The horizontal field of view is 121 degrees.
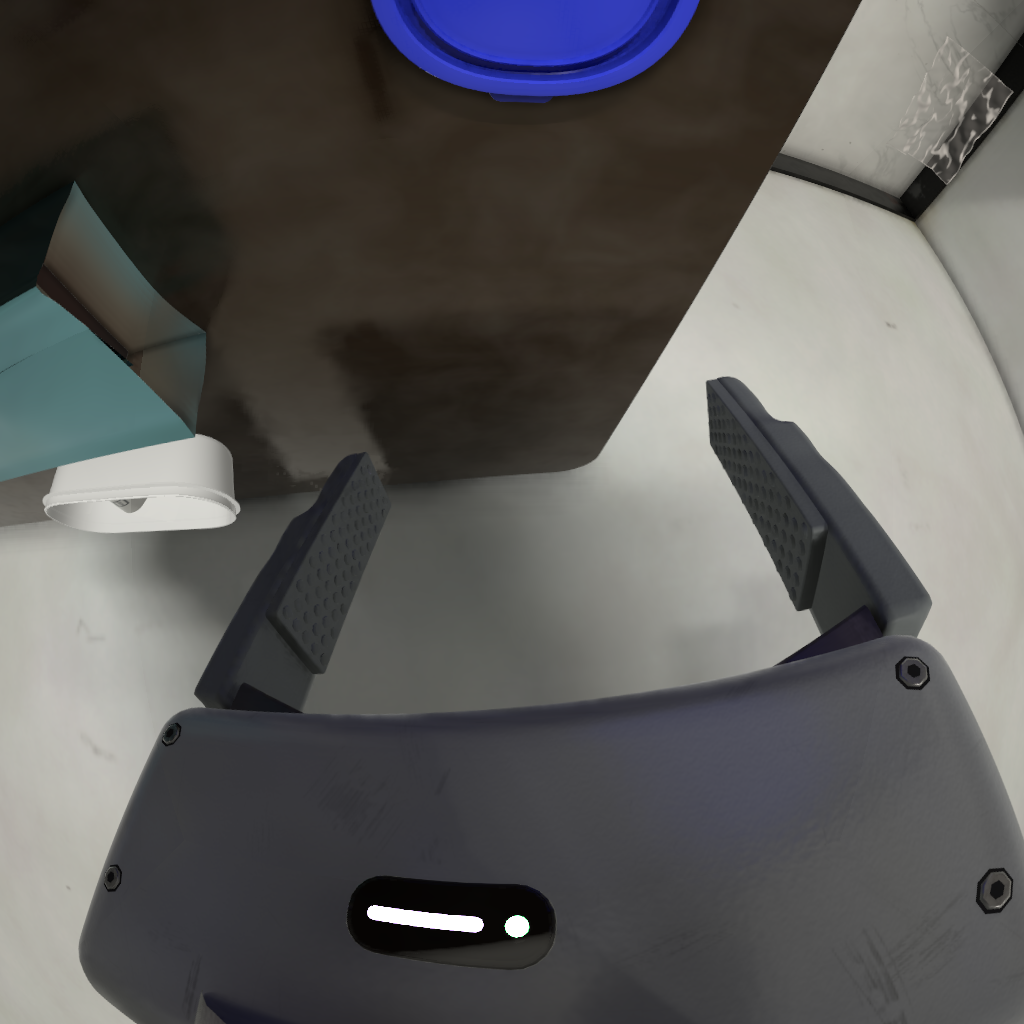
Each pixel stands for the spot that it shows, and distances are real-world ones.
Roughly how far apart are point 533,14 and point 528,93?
0.094 feet

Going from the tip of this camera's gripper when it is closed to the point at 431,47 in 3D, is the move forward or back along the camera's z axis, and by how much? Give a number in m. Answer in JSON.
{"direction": "back", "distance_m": 0.048}

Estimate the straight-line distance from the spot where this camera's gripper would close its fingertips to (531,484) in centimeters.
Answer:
35.6

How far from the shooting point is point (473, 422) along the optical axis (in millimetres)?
365

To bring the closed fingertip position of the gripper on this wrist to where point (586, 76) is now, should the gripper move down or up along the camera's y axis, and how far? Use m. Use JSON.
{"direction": "up", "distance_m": 0.117}

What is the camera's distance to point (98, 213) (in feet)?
0.394

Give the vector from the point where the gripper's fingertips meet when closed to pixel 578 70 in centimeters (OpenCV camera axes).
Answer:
(1.4, -12.2, -3.5)

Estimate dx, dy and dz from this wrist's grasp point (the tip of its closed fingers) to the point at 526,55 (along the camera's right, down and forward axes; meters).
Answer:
(-0.003, -0.121, -0.042)

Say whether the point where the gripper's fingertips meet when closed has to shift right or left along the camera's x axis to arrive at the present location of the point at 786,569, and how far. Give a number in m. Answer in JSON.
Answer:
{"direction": "right", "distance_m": 0.048}

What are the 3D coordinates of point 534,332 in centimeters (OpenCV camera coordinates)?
(1.3, -10.2, 26.3)

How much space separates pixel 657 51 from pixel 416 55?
73 mm

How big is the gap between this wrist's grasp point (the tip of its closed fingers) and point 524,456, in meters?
0.300

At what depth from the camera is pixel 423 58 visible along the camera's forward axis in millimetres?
97

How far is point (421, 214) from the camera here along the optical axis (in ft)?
0.564

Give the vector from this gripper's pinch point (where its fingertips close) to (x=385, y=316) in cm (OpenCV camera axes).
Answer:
(-7.3, -8.2, 8.9)

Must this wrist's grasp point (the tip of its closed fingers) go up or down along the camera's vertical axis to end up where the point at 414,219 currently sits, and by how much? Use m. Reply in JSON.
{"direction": "up", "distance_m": 0.102}

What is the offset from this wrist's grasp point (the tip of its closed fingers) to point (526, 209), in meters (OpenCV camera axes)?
(-0.001, -0.106, 0.031)

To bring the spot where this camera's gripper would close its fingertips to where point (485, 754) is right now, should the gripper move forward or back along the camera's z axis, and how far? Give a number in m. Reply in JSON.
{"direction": "back", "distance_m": 0.100}

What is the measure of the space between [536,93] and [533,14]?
29mm

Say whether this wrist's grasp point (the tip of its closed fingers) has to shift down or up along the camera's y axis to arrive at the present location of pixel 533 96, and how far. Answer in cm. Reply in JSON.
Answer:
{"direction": "up", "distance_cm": 12.0}
